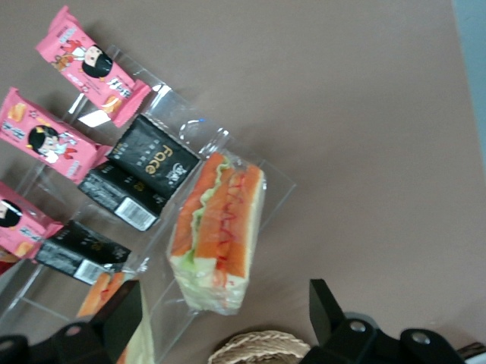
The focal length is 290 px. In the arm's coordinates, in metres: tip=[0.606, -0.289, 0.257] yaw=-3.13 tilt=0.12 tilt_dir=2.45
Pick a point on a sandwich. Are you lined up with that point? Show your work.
Sandwich: pixel (215, 233)
Going straight down, the gripper lands at: (227, 275)
Gap right in the picture: about -0.006 m
Gap up in the picture: about 0.019 m
Picture right, in the arm's axes = (cos(yaw), sin(yaw)) = (cos(-3.13), sin(-3.13)) = (-1.000, -0.012)
Picture up, in the arm's axes = (-sin(yaw), cos(yaw)) = (0.012, -1.000)
Move = gap right * picture right + gap up * picture up = -0.006 * (-1.000, -0.012) + 0.019 * (0.012, -1.000) = (0.006, -0.019) m
New position = tip + move = (0.606, -0.289) + (0.006, -0.019) = (0.612, -0.308) m
Length of the move = sqrt(0.006^2 + (-0.019)^2) = 0.01992 m
Lined up (within 0.02 m)? 0.01992 < 0.02, so yes
